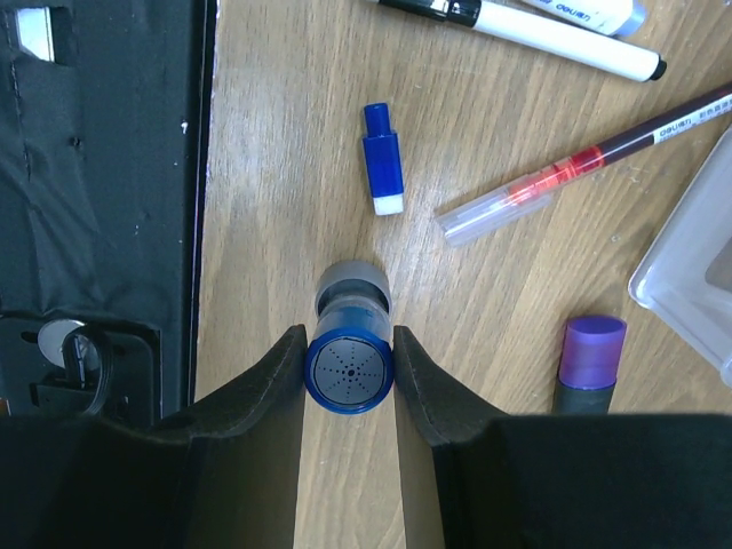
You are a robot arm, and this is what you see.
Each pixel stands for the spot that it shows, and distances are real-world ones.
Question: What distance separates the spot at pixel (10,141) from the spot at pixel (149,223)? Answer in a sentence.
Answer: I'd say 56 mm.

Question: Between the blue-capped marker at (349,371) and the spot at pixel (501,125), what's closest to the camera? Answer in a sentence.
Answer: I'd say the blue-capped marker at (349,371).

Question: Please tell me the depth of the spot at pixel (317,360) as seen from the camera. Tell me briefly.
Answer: Estimated at 114 mm.

